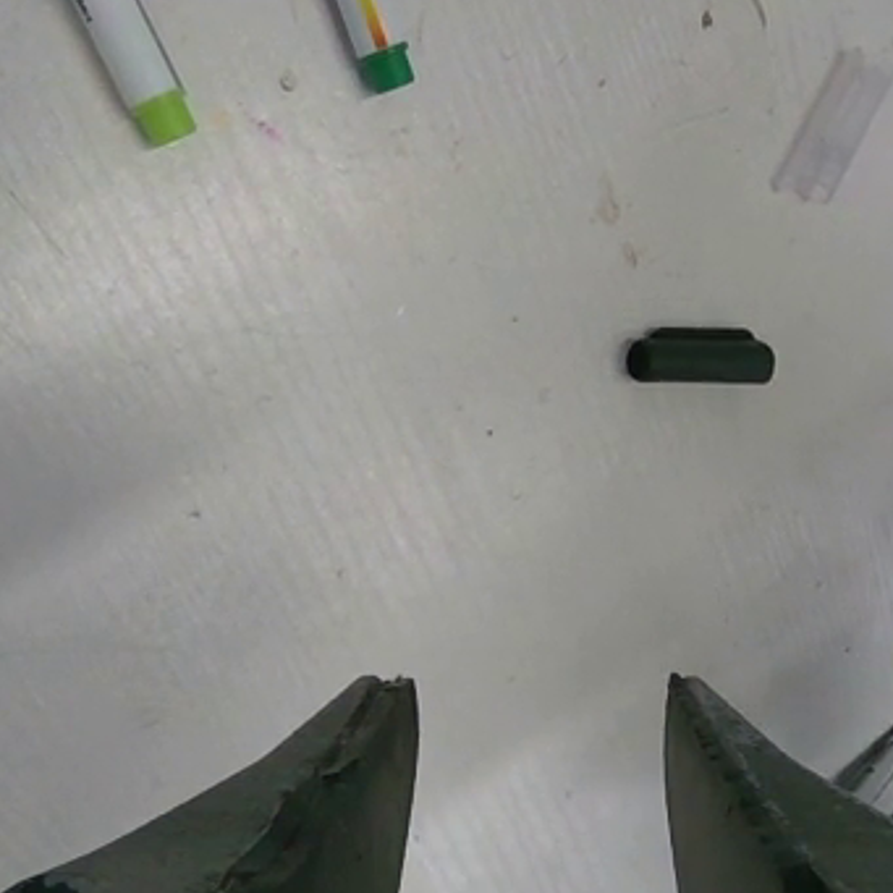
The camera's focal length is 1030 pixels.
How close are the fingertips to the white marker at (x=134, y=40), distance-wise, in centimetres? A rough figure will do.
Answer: 14 centimetres
